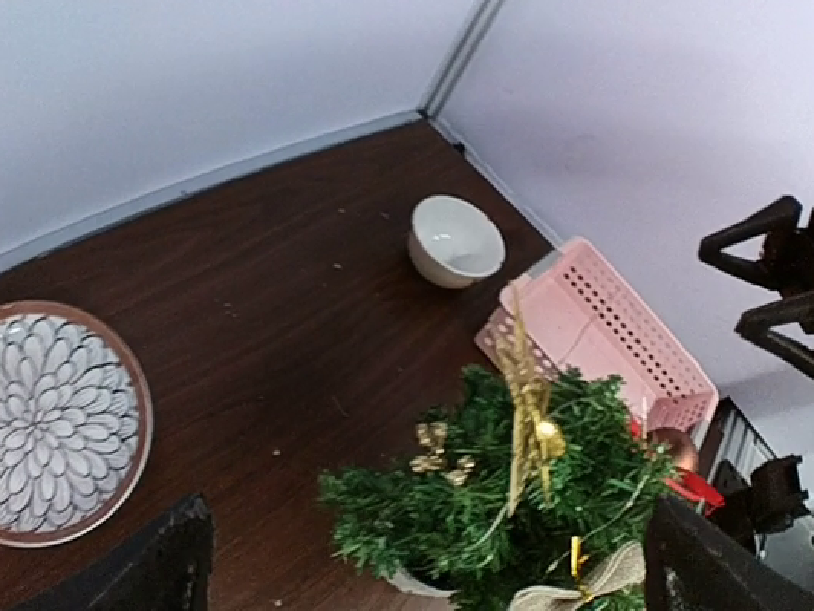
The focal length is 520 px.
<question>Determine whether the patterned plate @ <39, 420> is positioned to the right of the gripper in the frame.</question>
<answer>no</answer>
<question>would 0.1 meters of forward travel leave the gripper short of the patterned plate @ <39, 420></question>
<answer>yes</answer>
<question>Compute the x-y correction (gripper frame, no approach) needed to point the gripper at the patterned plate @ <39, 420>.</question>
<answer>0.318 meters to the left, 0.164 meters down</answer>
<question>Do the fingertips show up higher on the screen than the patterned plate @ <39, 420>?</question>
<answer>no</answer>
